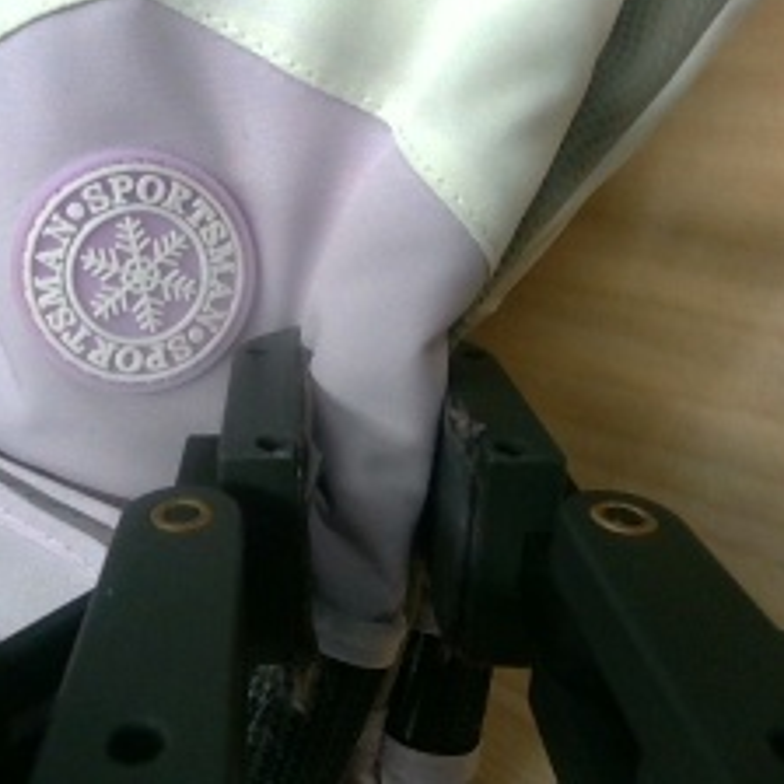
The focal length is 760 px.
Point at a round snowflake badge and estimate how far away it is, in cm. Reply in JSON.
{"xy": [138, 250], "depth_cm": 8.7}
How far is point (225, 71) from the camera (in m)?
0.083
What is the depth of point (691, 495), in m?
0.145
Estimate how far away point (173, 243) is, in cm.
8.7
